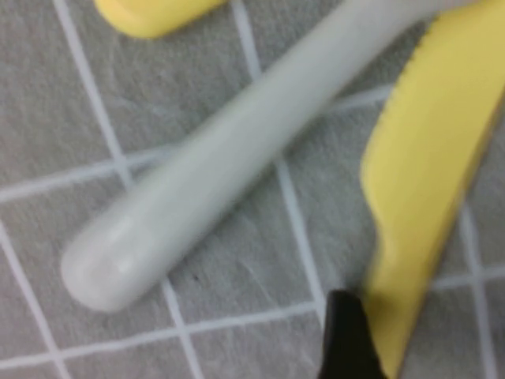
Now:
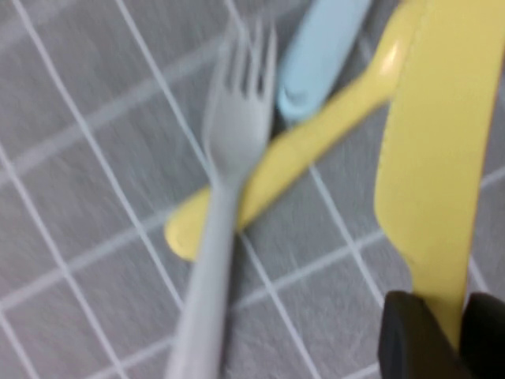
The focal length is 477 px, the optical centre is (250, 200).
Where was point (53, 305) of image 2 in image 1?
out of view
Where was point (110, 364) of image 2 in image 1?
out of view
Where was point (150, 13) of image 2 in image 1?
out of view
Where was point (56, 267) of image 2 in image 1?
out of view
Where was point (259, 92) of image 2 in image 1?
out of view
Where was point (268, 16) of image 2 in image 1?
out of view
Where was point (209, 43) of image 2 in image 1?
out of view
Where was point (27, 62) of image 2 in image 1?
out of view
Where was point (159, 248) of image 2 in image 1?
[74, 12]
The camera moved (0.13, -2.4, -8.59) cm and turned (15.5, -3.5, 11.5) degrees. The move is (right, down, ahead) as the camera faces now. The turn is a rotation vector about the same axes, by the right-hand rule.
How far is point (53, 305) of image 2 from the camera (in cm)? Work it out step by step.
Same point in image 1: out of view, so can't triangulate
Estimated depth ≈ 21.0 cm
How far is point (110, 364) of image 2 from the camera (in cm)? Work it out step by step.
Same point in image 1: out of view, so can't triangulate
Estimated depth ≈ 21.1 cm
